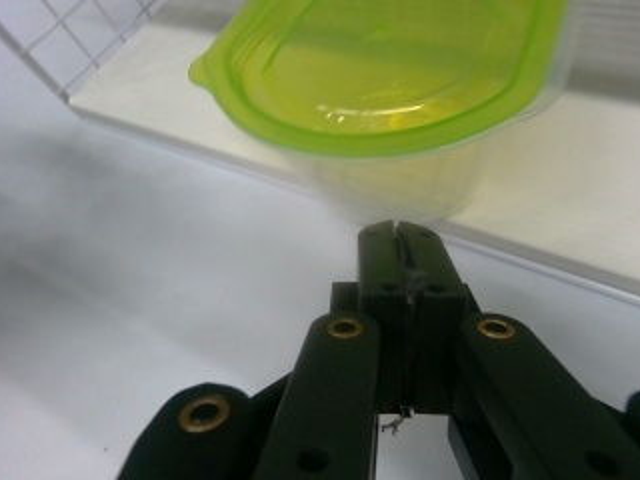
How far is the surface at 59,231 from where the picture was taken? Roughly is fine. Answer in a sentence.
Relative to the camera, the surface at 59,231 sits at a depth of 23 centimetres.
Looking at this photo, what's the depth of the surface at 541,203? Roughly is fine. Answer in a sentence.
The camera is separated from the surface at 541,203 by 16 centimetres.
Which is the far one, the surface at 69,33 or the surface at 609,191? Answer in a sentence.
Of the pair the surface at 69,33 and the surface at 609,191, the one farther out is the surface at 69,33.
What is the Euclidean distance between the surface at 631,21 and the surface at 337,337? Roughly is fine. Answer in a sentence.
In the real scene, the surface at 631,21 and the surface at 337,337 are separated by 22 centimetres, point to point.
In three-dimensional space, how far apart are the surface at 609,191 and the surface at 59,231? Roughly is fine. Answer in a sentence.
The 3D distance between the surface at 609,191 and the surface at 59,231 comes to 25 centimetres.
